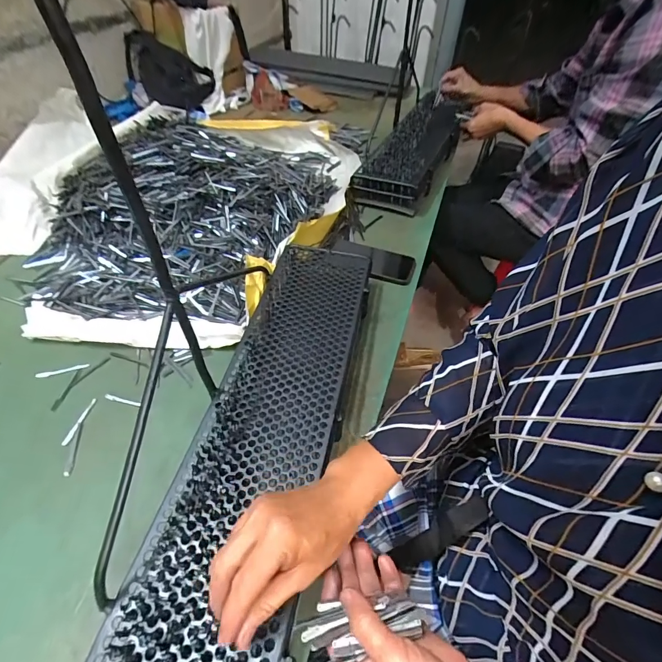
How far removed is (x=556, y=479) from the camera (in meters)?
0.252

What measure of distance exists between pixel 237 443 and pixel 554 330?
12.39 inches

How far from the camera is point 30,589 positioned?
369 millimetres

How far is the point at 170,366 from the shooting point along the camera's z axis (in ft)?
1.784

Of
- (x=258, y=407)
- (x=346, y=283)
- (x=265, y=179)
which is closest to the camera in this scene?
(x=258, y=407)

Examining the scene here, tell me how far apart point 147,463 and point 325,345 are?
0.854 feet

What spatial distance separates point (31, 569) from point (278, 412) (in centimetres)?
29.3

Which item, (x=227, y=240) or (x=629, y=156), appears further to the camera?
(x=227, y=240)

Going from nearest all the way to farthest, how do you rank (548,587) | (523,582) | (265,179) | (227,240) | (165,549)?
1. (548,587)
2. (523,582)
3. (165,549)
4. (227,240)
5. (265,179)

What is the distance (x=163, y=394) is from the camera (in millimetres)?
515

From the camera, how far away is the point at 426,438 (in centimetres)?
33.5

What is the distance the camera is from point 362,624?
0.863 feet

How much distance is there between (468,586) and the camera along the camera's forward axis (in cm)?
35.6

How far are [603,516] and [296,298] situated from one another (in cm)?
42.2

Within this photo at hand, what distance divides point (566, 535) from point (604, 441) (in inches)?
2.44

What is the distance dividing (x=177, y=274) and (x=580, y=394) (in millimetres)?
598

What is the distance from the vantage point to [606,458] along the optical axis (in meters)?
0.225

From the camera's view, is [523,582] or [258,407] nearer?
[523,582]

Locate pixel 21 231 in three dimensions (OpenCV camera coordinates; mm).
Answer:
(-601, -194, 721)

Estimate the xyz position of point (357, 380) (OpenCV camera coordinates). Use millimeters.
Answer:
(37, 70, 531)

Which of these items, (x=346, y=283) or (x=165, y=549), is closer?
(x=165, y=549)

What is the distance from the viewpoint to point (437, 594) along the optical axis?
0.392 m

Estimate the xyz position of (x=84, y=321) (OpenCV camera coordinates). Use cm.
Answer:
(-39.0, -1.6, 58.7)
